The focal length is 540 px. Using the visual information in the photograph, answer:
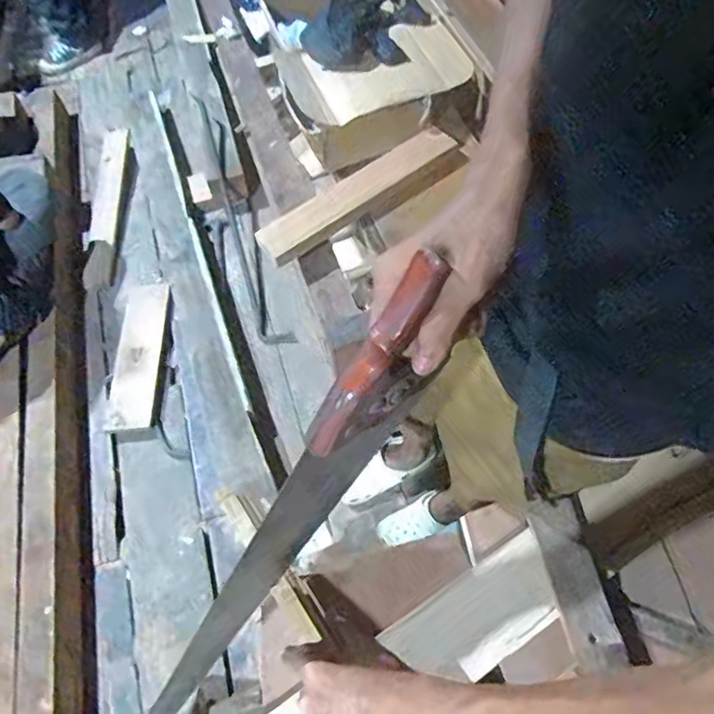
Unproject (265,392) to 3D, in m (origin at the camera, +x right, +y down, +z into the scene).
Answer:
(-0.241, 0.094, 1.426)

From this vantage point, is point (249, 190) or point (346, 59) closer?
point (346, 59)

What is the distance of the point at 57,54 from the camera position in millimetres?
2186

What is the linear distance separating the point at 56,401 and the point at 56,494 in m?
0.257

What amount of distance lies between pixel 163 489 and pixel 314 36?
1.111m

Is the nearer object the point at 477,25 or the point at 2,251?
the point at 2,251

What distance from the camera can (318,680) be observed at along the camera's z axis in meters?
0.420

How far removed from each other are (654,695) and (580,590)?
288mm

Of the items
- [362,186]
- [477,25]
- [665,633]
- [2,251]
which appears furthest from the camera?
[477,25]

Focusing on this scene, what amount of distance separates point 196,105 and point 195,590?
1.539 m

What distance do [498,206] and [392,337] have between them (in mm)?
97

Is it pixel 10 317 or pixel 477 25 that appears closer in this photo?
pixel 10 317

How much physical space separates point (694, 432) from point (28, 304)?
1.504m

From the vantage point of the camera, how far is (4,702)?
1.057 m

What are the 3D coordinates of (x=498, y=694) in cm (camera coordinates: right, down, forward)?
(9.0, 21.4, 34.5)

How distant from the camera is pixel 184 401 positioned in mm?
1467

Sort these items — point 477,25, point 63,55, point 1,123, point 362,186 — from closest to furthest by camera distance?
point 362,186 → point 477,25 → point 1,123 → point 63,55

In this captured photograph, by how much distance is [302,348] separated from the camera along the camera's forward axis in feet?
4.884

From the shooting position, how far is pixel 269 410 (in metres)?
1.429

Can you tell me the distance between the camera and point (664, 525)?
1.932ft

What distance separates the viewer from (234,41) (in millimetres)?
1485

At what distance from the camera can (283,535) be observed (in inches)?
48.65

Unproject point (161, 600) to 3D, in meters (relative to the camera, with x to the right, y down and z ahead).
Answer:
(-0.442, 0.552, 1.232)
